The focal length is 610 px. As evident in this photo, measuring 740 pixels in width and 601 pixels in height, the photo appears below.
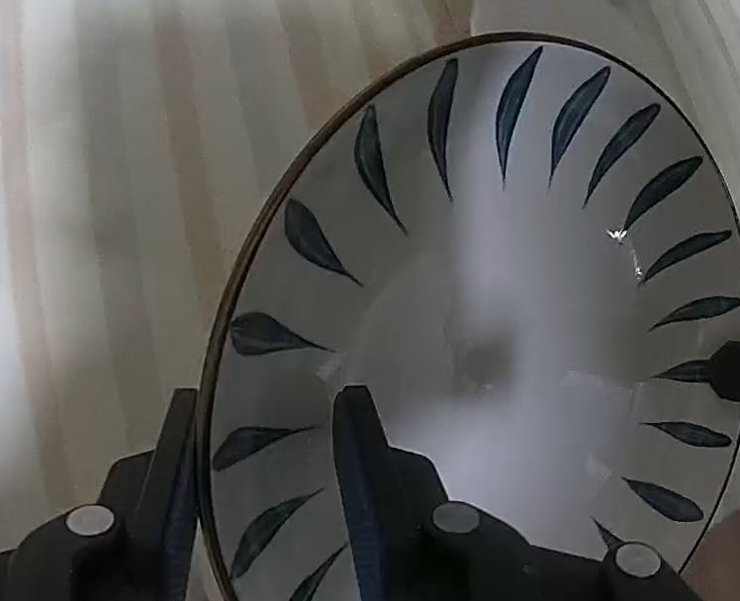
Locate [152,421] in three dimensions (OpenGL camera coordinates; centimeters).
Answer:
(-8.8, -5.1, -23.7)

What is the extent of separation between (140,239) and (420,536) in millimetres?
203

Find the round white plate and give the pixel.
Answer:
(481,366)

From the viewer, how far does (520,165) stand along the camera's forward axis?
0.510ft

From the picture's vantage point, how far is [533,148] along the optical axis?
0.155 meters

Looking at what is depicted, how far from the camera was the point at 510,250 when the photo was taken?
6.35 inches

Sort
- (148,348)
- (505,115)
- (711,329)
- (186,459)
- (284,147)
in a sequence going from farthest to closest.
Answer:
(284,147) → (148,348) → (711,329) → (505,115) → (186,459)

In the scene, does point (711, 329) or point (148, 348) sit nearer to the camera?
point (711, 329)

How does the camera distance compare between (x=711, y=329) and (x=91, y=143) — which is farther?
(x=91, y=143)

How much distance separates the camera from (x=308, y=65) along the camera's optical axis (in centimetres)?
28.1

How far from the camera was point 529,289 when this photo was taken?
164 mm

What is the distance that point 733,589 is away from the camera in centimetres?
33.1

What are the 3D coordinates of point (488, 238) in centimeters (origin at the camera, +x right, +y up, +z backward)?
(3.1, 1.6, -15.8)

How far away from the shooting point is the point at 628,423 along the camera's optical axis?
16.8 cm

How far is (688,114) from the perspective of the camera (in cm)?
36.6

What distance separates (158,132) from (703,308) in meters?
0.229

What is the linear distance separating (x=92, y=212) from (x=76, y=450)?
10.2cm

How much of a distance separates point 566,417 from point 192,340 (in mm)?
154
